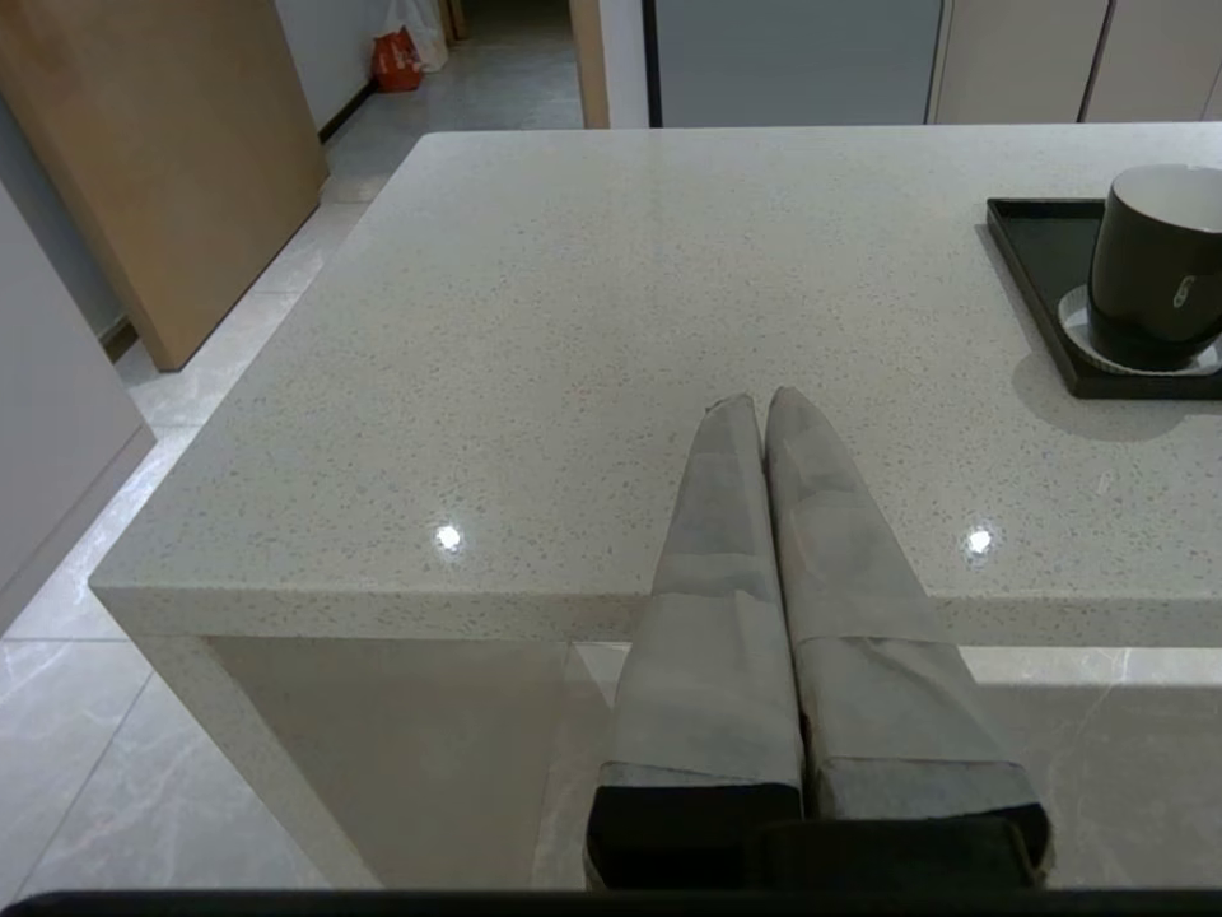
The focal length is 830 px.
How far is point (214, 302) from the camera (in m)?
2.114
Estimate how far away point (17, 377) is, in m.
1.405
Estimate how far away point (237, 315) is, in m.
2.177
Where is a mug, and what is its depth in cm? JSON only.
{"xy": [1195, 220], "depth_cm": 45.9}
